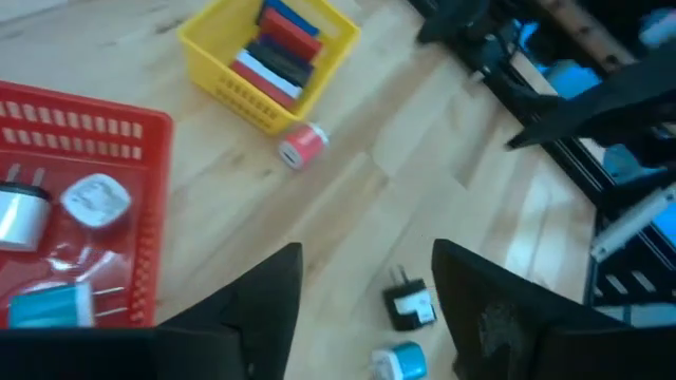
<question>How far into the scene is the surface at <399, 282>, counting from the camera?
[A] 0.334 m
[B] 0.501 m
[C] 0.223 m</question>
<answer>[A] 0.334 m</answer>
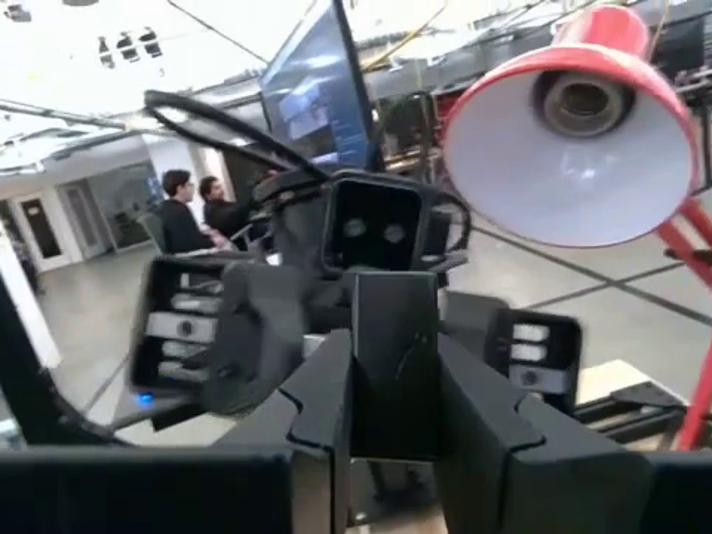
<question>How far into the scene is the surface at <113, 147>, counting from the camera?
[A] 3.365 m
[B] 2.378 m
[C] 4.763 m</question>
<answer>[C] 4.763 m</answer>
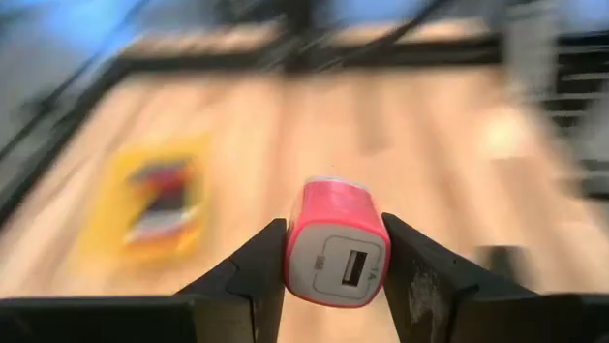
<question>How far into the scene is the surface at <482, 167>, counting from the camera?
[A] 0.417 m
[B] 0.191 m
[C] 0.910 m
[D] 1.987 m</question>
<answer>[A] 0.417 m</answer>
